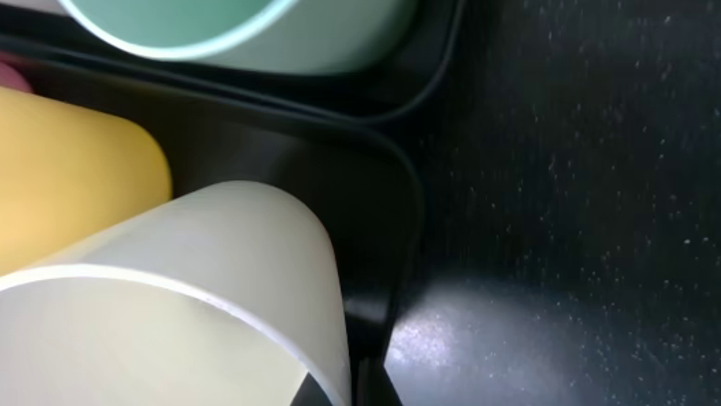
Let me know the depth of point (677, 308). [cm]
The distance between the lens and point (677, 308) is 13 cm.
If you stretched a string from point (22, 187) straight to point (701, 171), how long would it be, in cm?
The segment joining point (22, 187) and point (701, 171) has a length of 18 cm.
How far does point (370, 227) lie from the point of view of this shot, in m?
Point (370, 227) sits 0.16 m from the camera.
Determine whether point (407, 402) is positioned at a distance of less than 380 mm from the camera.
Yes.
